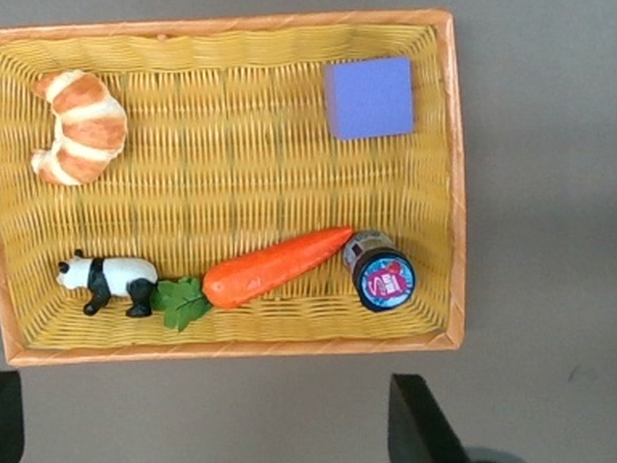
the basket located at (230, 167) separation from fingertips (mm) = 409
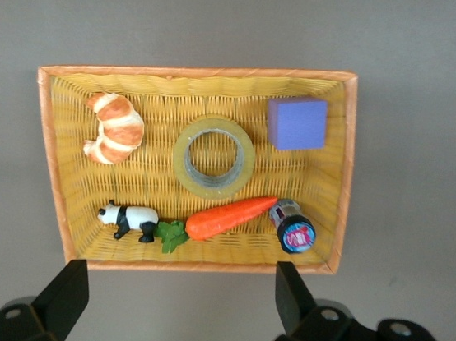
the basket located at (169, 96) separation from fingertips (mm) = 328
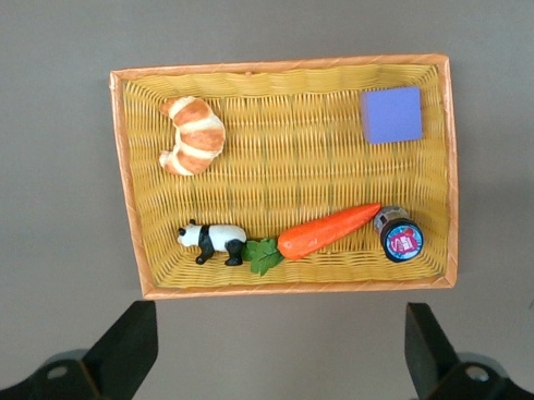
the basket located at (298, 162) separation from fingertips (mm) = 401
